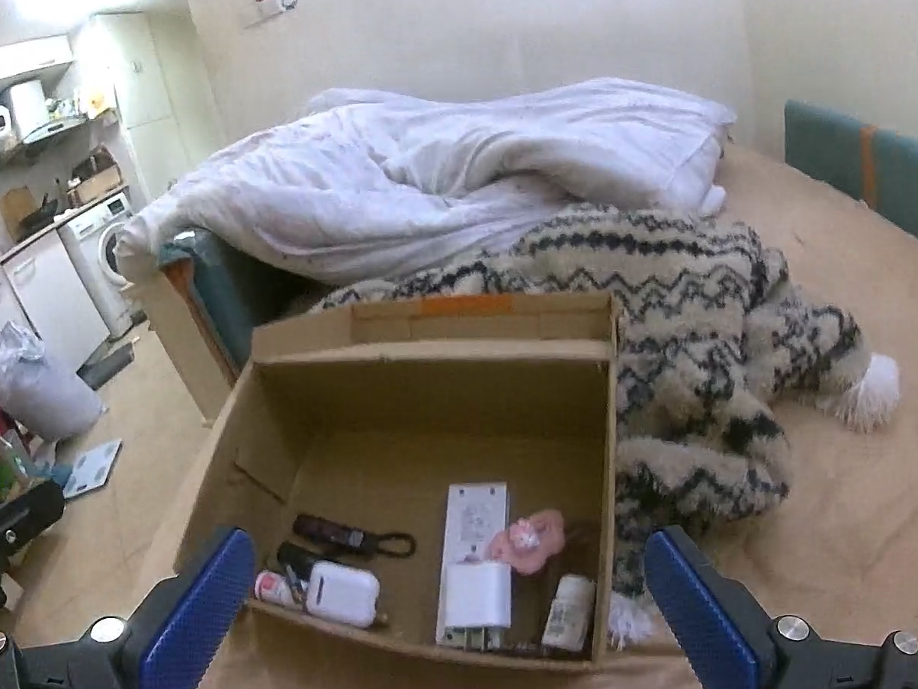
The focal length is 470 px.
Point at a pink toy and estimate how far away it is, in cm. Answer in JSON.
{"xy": [531, 540], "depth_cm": 29.4}
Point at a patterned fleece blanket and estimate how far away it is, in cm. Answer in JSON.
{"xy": [717, 333], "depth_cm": 37.9}
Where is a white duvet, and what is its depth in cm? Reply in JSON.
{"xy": [361, 196], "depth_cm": 66.7}
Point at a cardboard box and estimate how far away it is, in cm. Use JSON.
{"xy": [352, 416], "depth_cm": 40.7}
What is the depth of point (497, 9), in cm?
122.1
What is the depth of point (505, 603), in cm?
27.2
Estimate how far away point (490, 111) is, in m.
1.150
